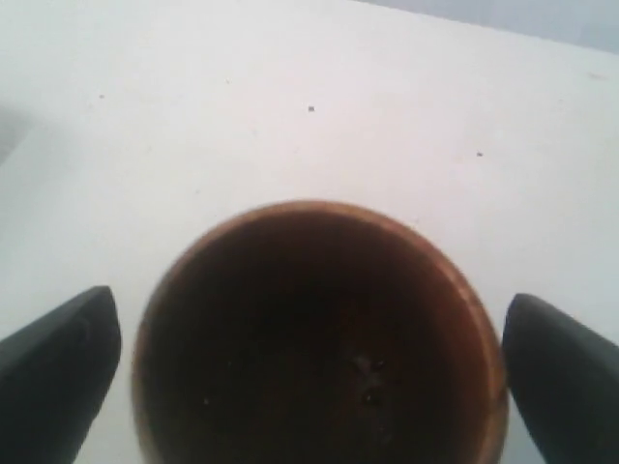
shallower of the surface at x=36, y=234 and the surface at x=246, y=38: surface at x=36, y=234
larger camera distance the surface at x=243, y=411 or the surface at x=595, y=435: surface at x=243, y=411
the surface at x=560, y=131 observed depth (meters): 0.233
distant one of the surface at x=341, y=390, the surface at x=538, y=132: surface at x=538, y=132
straight-line distance the surface at x=341, y=390 to the surface at x=560, y=131 (meters): 0.168
